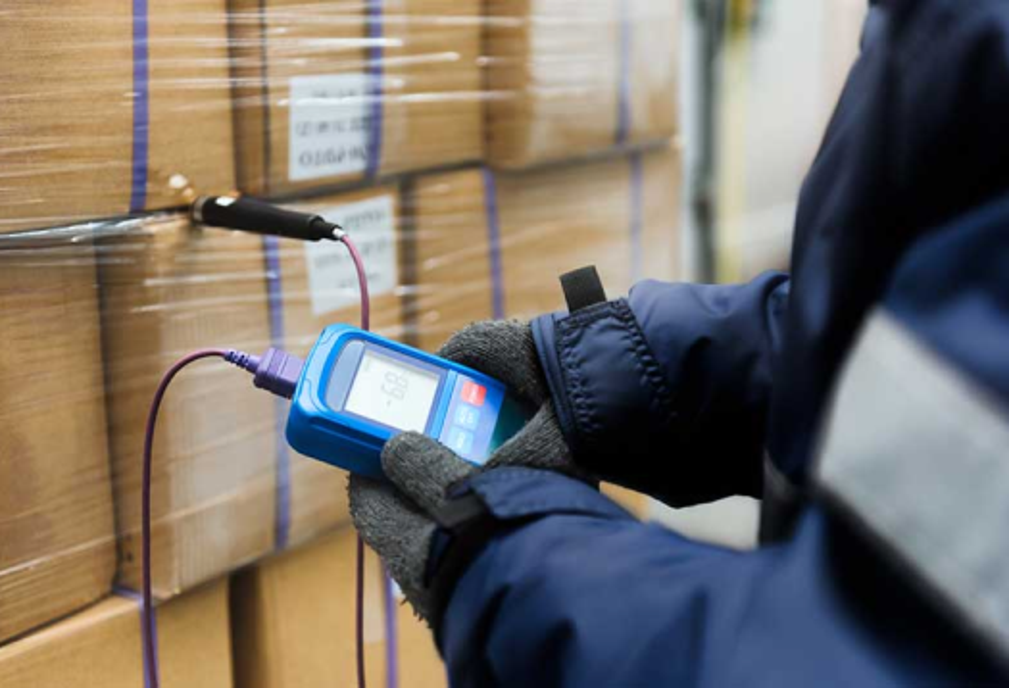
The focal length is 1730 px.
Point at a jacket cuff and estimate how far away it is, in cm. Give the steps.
Position in the image: (496, 517)
Edges: (427, 560), (579, 481)
Size in the image = √((579 − 427)² + (560 − 481)²) = 171 px
Real size ≈ 9.5 cm
Distance = focal length × real size ÷ size in the image = 1730 × 9.5 ÷ 171 = 96.1 cm
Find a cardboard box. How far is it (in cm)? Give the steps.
Position in the image: (196, 408)
Edges: (173, 216), (200, 581)
Size in the image = √((200 − 173)² + (581 − 216)²) = 366 px
Real size ≈ 27.1 cm
Distance = focal length × real size ÷ size in the image = 1730 × 27.1 ÷ 366 = 128.1 cm
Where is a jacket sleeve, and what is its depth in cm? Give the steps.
Position in the image: (667, 385)
Edges: (554, 404), (769, 366)
Size in the image = √((769 − 554)² + (404 − 366)²) = 218 px
Real size ≈ 14.4 cm
Distance = focal length × real size ÷ size in the image = 1730 × 14.4 ÷ 218 = 114.3 cm
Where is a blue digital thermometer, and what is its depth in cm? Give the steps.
Position in the image: (393, 402)
Edges: (295, 394), (527, 416)
Size in the image = √((527 − 295)² + (416 − 394)²) = 233 px
Real size ≈ 15.0 cm
Distance = focal length × real size ÷ size in the image = 1730 × 15.0 ÷ 233 = 111.4 cm
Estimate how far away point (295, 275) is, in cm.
134.7
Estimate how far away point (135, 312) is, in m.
1.244
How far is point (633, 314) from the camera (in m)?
1.152
